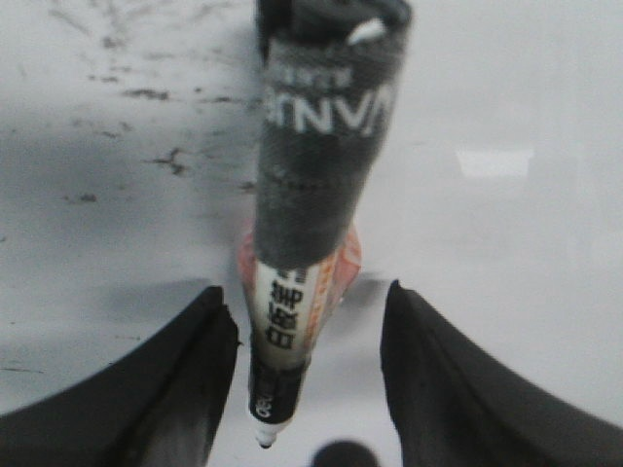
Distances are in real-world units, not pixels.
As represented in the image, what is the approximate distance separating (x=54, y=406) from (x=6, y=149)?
5.8 cm

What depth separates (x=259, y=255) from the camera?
0.289ft

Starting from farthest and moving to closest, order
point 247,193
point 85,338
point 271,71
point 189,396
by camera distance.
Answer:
point 85,338 > point 247,193 > point 189,396 > point 271,71

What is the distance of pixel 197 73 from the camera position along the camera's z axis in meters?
0.089

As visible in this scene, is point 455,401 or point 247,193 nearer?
point 455,401

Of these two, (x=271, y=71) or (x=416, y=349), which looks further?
(x=416, y=349)

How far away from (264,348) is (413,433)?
3.6cm

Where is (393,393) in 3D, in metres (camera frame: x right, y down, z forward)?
(0.019, 0.043, 0.113)

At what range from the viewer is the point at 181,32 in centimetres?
8.4

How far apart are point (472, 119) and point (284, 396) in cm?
7.9

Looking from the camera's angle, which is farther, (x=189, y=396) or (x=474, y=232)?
(x=474, y=232)

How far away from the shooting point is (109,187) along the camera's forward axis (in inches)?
4.20

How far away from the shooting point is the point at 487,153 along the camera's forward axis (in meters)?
0.106

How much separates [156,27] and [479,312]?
0.119 m

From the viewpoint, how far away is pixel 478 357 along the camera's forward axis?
0.086m

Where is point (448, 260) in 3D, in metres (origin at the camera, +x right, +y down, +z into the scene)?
(0.037, 0.013, 0.131)

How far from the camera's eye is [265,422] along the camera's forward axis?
128mm

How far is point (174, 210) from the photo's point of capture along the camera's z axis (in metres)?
0.112

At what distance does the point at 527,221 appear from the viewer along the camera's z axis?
0.123 m

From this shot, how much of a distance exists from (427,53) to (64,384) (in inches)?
6.20

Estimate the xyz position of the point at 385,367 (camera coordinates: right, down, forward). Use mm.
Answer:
(18, 39, 120)

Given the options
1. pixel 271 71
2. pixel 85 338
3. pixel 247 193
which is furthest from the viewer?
pixel 85 338

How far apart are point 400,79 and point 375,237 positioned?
0.145ft
